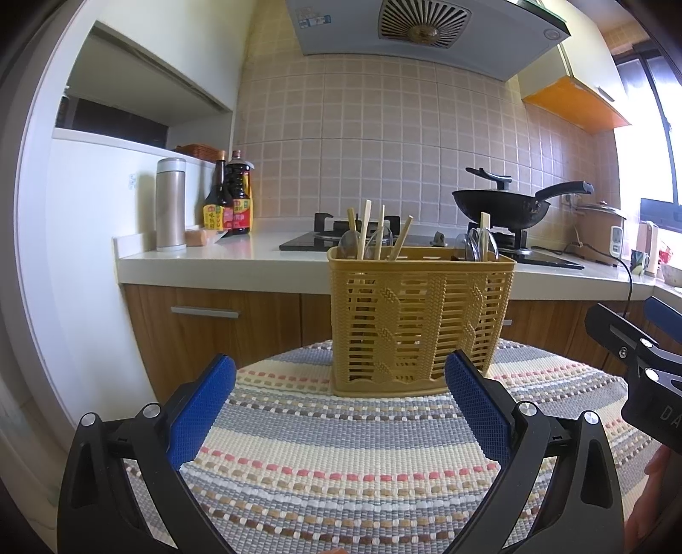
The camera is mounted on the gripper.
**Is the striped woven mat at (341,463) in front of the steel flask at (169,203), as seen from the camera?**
Yes

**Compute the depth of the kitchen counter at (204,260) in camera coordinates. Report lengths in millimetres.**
Close to 384 millimetres.

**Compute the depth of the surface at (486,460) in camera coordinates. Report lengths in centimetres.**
The camera is 16.0 centimetres from the surface at (486,460).

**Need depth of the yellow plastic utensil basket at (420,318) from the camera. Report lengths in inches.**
Approximately 9.0 inches.

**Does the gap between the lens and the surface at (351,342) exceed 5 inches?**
Yes

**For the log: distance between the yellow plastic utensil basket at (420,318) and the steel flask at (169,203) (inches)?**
Roughly 20.8 inches.

